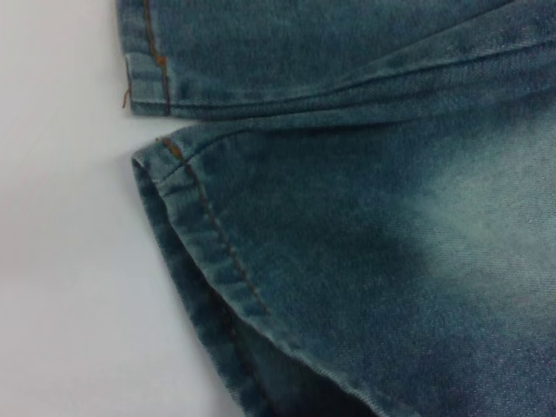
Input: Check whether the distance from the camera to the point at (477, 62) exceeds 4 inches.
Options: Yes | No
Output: Yes
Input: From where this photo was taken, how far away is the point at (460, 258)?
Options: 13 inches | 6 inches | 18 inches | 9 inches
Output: 9 inches
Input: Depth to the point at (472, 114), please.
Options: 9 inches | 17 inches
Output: 9 inches
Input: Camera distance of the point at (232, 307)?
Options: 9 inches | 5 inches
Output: 9 inches
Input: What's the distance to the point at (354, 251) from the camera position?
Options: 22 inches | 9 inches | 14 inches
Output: 9 inches
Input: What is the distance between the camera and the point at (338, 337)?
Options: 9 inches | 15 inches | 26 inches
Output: 9 inches
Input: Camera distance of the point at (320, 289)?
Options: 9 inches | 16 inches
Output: 9 inches
